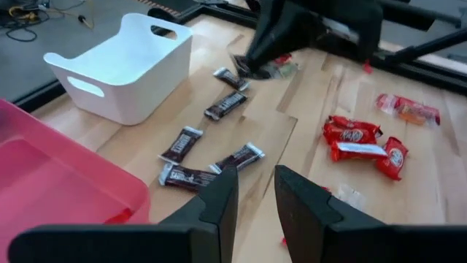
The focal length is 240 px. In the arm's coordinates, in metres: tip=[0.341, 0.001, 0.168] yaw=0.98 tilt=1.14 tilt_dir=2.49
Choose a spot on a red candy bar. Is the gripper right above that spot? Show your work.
Red candy bar: pixel (390, 165)
Spot straight below the gripper: below the picture
Error right in the picture: about 0.234 m
Error up in the picture: about 0.143 m
Picture right, in the arm's axes = (cos(yaw), sin(yaw)) = (cos(0.98), sin(0.98)) = (0.557, 0.830)
Picture up, in the arm's axes = (-sin(yaw), cos(yaw)) = (-0.830, 0.557)
Move = error right * picture right + error up * picture up = 0.234 * (0.557, 0.830) + 0.143 * (-0.830, 0.557) = (0.012, 0.274) m
Goal = tip + move = (0.341, 0.001) + (0.012, 0.274) = (0.353, 0.275) m
Length of the move = sqrt(0.012^2 + 0.274^2) = 0.274 m
Lined up (within 0.02 m)? 0.274 >= 0.02, so no
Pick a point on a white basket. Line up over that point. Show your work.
White basket: pixel (122, 77)
Spot straight below the gripper: below the picture
Error right in the picture: about -0.194 m
Error up in the picture: about 0.308 m
Picture right, in the arm's axes = (cos(yaw), sin(yaw)) = (cos(0.98), sin(0.98)) = (0.557, 0.830)
Picture up, in the arm's axes = (-sin(yaw), cos(yaw)) = (-0.830, 0.557)
Move = error right * picture right + error up * picture up = -0.194 * (0.557, 0.830) + 0.308 * (-0.830, 0.557) = (-0.364, 0.011) m
Goal = tip + move = (0.341, 0.001) + (-0.364, 0.011) = (-0.023, 0.012) m
Length of the move = sqrt((-0.364)^2 + 0.011^2) = 0.364 m
Lined up to begin with (within 0.02 m)? 0.364 >= 0.02, so no
